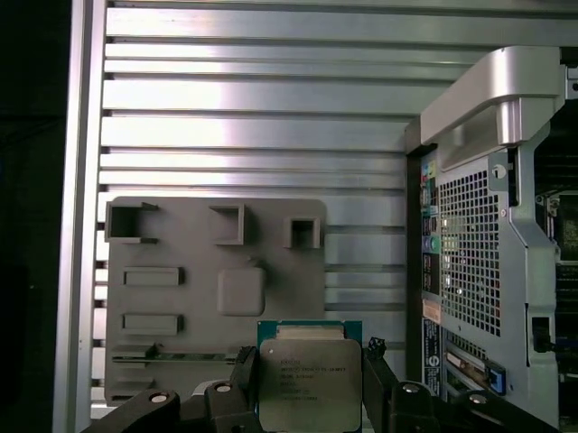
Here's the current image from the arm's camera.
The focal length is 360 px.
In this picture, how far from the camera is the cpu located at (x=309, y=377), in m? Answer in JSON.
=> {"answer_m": 0.148}
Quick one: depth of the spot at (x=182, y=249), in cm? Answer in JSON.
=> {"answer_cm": 36.2}
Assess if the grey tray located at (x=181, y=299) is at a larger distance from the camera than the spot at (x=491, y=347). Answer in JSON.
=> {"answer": true}
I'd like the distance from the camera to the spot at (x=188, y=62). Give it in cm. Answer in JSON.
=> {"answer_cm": 38.0}
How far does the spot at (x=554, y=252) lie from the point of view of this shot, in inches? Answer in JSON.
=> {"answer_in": 7.9}
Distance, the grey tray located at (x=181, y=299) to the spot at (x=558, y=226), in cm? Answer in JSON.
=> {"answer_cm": 38.4}
